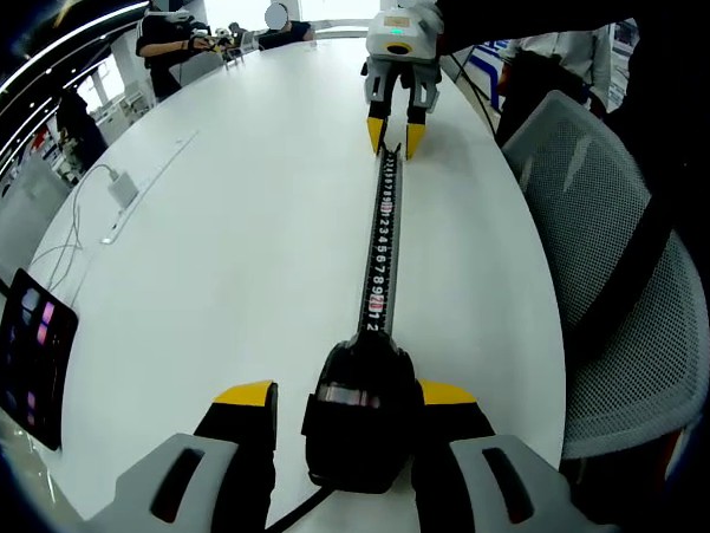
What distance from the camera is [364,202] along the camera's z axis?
0.262m

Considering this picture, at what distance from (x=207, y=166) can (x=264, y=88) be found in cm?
39.9

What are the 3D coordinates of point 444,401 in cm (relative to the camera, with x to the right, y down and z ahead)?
(3.5, 5.2, 8.2)

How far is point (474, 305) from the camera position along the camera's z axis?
0.202 m

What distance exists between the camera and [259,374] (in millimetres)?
170

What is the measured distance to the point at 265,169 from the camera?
11.90 inches

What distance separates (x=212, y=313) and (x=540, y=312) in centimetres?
31.3

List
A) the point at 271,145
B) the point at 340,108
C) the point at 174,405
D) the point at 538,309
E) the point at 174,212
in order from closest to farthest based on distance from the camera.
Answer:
the point at 174,405, the point at 538,309, the point at 174,212, the point at 271,145, the point at 340,108

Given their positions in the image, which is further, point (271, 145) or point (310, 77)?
point (310, 77)

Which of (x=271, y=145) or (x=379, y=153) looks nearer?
(x=379, y=153)

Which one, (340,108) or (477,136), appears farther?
(340,108)

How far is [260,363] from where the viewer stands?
174 mm

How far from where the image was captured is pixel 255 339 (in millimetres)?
184

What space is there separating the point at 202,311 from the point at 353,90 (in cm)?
53.7

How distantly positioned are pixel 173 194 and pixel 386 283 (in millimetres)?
336

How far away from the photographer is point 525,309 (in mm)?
199

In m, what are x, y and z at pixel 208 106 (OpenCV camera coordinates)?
(-0.405, -0.444, 0.501)

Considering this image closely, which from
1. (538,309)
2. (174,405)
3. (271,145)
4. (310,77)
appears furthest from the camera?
(310,77)

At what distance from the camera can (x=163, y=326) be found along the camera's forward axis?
0.186m

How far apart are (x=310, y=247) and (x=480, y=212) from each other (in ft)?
0.638

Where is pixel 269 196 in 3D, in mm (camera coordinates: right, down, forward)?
(-99, -81, 272)

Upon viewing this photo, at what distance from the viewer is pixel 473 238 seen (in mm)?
240

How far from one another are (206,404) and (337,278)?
0.517ft
